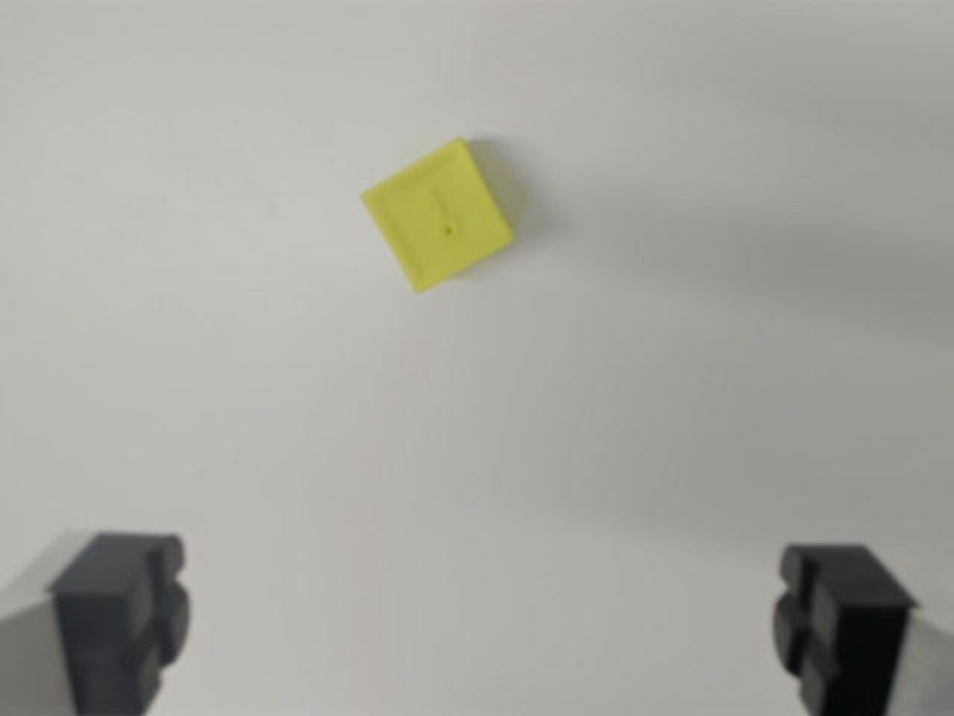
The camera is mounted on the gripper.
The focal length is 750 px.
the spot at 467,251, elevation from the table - 4.8 centimeters
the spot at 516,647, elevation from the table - 0.0 centimeters
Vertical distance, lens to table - 41.1 centimeters
